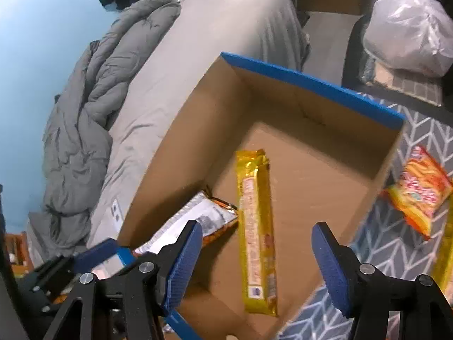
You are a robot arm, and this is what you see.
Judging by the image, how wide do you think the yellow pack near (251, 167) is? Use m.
0.043 m
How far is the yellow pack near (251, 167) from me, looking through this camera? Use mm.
281 mm
